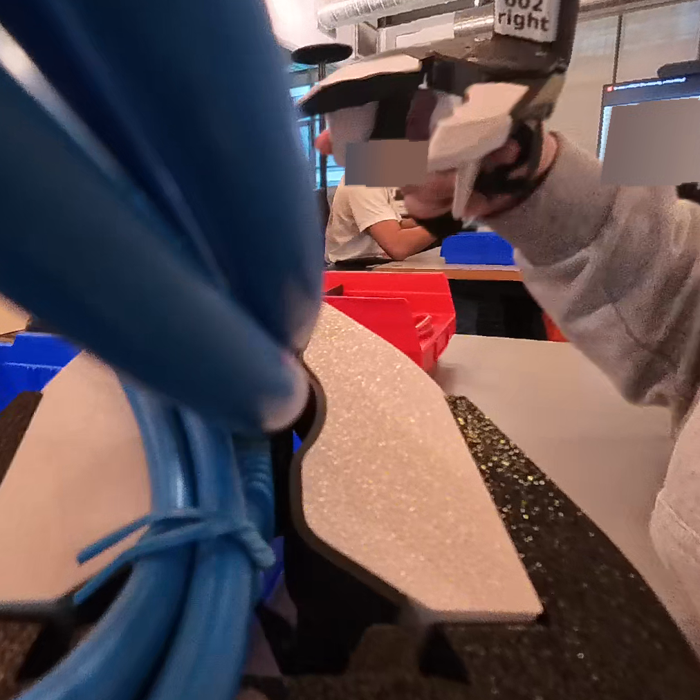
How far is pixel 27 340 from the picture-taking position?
0.394m

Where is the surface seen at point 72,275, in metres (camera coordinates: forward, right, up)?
(0.038, -0.021, 0.006)

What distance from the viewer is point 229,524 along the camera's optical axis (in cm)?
6.4

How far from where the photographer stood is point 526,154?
351 millimetres

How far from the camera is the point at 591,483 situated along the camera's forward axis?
41.8 centimetres

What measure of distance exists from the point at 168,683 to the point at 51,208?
1.72 inches

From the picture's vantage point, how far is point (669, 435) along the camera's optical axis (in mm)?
512

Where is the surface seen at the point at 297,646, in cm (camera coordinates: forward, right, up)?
(21.9, -2.3, -11.5)

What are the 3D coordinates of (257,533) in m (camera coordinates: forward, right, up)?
(0.067, -0.012, -0.022)

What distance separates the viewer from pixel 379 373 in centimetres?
10.2

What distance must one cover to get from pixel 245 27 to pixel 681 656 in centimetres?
7.5

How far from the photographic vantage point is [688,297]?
1.353 ft

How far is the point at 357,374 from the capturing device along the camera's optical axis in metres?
0.101

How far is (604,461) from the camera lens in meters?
0.453
